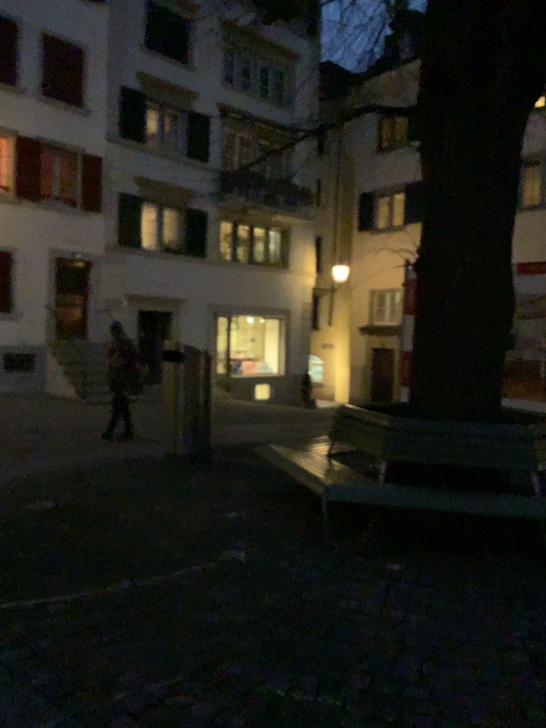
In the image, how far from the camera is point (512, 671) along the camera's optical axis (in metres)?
2.26

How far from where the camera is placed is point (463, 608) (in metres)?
2.74

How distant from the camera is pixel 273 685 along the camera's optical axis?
2.09m

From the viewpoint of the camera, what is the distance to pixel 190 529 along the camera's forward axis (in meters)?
3.74

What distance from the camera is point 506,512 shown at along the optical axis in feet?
11.2

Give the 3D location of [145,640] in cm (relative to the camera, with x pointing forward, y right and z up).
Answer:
(235, -49, -109)

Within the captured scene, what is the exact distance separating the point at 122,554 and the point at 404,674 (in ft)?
5.52

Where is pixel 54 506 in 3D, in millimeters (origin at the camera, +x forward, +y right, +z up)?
(4105, -1464, -1009)

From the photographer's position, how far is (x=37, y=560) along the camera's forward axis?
10.3ft

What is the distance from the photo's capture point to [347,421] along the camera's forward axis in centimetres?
436

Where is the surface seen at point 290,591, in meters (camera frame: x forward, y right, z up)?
(2.89, 0.09, -1.11)

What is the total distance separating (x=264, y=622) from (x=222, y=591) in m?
0.37

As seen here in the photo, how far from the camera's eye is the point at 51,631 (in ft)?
7.77

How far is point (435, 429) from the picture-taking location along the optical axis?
379 centimetres
